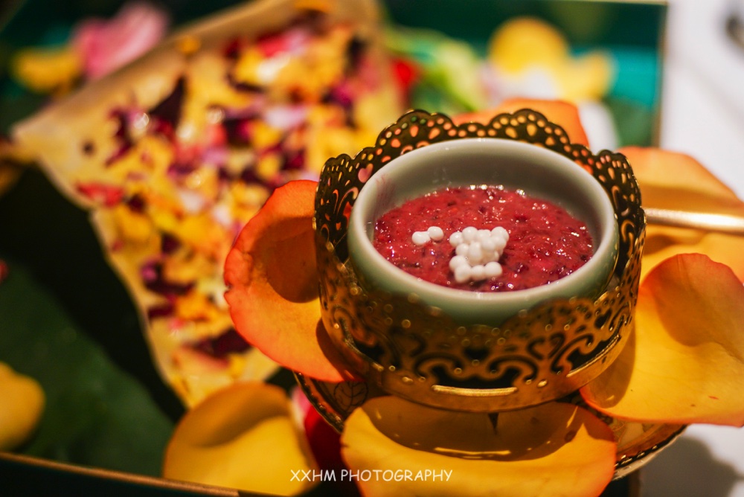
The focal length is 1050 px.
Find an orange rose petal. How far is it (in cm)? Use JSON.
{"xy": [283, 286], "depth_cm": 25.0}
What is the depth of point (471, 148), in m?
0.254
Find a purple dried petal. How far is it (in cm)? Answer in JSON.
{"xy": [222, 344], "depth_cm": 32.9}
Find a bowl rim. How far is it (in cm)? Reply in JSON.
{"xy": [470, 296], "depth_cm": 21.3}
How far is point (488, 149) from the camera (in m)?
0.255
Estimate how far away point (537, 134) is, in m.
0.260
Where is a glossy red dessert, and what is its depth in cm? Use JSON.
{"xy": [489, 210], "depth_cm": 25.2}
